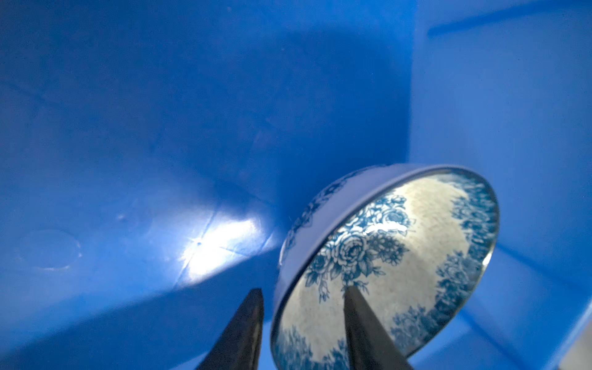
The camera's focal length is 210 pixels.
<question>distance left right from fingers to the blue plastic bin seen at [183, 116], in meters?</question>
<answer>left by 0.050</answer>
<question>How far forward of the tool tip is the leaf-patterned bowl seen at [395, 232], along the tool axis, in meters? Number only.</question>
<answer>0.046</answer>
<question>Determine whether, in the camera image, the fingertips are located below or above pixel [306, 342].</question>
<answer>above</answer>
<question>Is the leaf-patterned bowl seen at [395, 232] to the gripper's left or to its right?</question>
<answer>right</answer>
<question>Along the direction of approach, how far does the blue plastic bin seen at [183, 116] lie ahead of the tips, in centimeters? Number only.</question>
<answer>3.3</answer>
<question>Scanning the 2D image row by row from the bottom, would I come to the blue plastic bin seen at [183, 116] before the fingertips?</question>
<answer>no</answer>
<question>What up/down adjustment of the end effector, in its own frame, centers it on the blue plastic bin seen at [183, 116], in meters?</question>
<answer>up by 0.071</answer>
